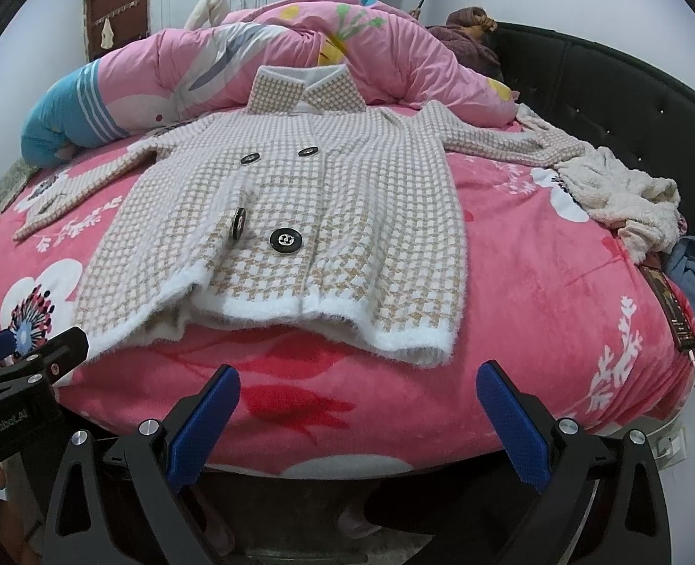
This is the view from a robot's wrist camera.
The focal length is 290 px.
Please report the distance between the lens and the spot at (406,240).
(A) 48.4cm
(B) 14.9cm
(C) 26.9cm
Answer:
(C)
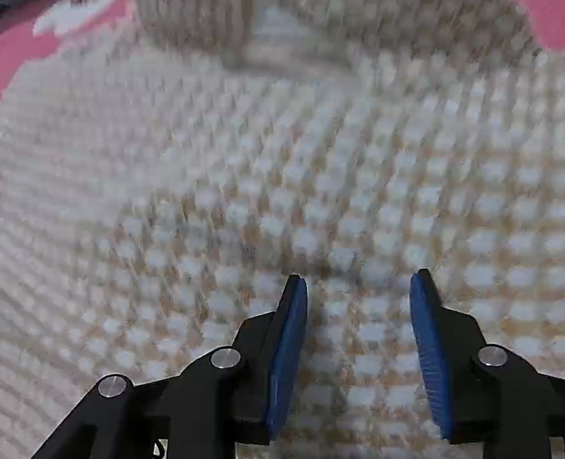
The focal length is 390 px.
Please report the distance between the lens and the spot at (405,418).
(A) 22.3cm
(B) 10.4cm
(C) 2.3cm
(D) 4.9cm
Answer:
(B)
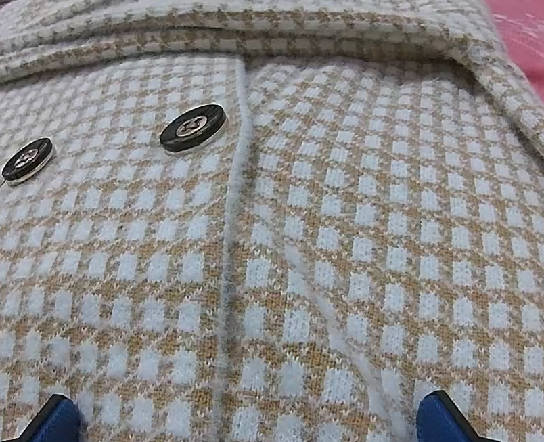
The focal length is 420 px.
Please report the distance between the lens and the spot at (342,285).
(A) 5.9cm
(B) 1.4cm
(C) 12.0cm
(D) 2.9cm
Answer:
(C)
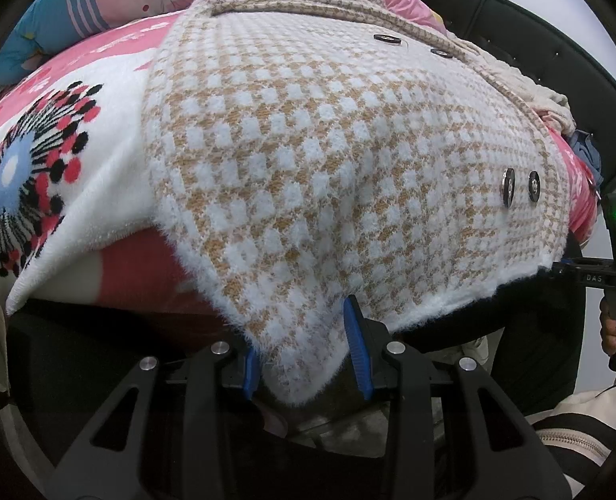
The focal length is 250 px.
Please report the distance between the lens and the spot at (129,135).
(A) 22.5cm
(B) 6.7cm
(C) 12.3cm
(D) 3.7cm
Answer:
(B)
